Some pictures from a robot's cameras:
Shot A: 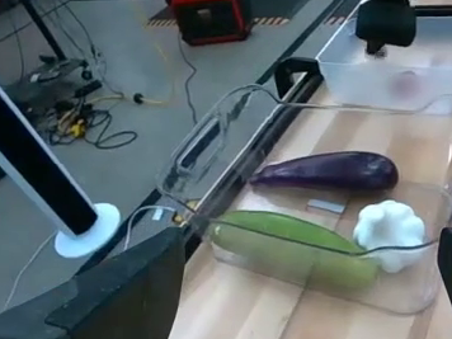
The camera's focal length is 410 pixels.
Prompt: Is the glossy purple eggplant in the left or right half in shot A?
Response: Right

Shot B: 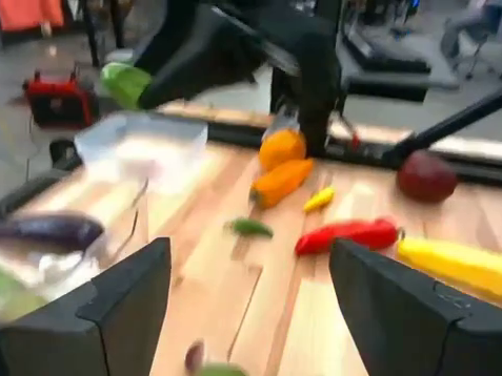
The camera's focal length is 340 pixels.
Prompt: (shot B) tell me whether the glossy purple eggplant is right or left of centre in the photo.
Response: Left

